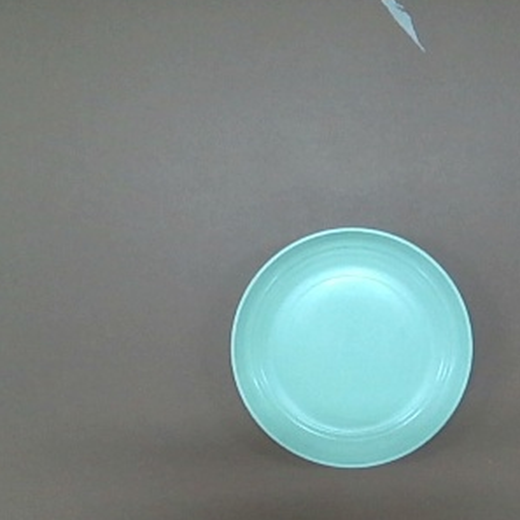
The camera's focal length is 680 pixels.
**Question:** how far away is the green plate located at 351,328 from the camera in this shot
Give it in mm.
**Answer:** 570

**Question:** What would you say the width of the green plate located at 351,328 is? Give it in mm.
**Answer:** 196

